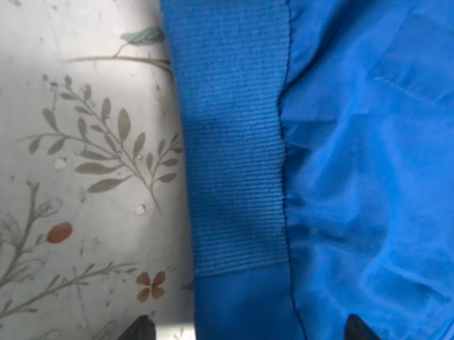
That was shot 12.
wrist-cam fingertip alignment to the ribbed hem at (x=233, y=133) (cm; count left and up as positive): (0.5, 6.0)
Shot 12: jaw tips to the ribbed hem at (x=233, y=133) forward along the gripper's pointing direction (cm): 3.1
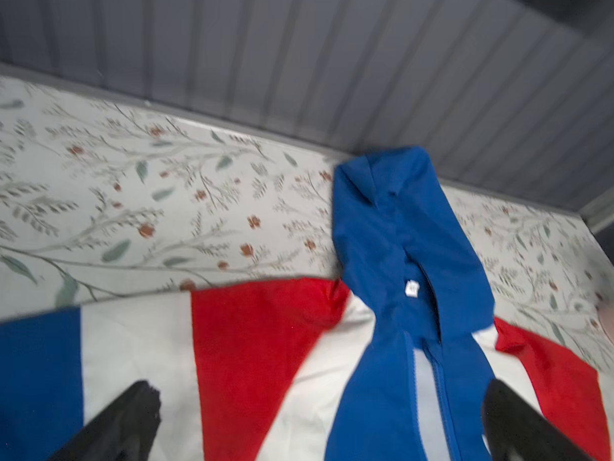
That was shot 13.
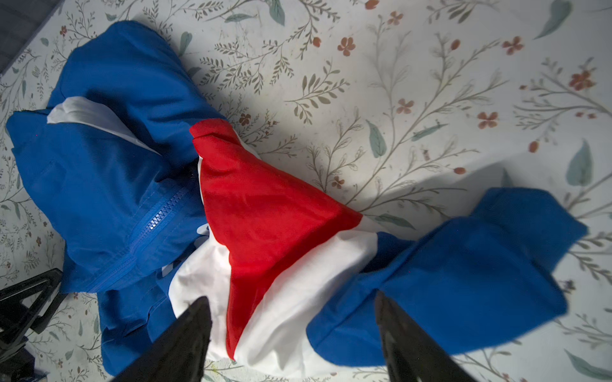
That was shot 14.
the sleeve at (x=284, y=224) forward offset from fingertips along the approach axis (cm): 9.4
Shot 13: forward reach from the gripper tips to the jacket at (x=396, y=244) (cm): 29.9
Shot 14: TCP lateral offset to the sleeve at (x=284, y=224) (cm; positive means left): 1.3
